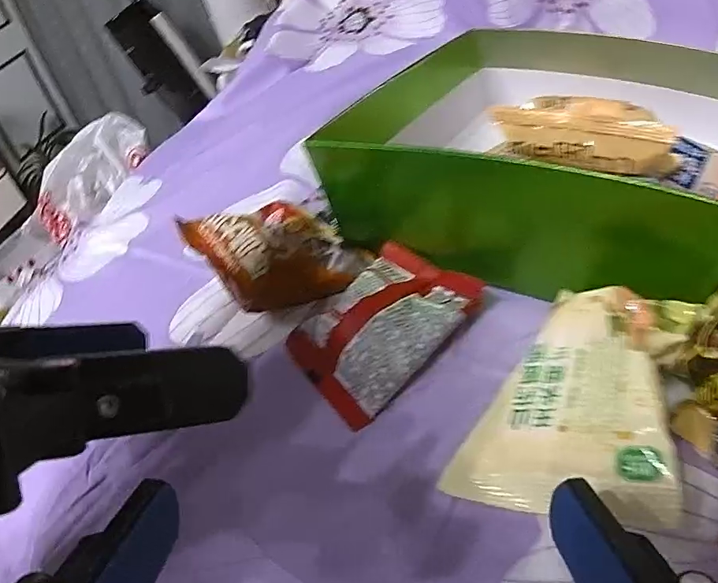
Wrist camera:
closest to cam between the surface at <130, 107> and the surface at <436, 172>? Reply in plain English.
the surface at <436, 172>
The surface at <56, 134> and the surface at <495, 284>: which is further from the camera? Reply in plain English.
The surface at <56, 134>, by depth.
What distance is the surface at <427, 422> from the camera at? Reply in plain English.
The depth is 18cm.
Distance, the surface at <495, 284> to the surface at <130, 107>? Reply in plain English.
I'd say 203cm.
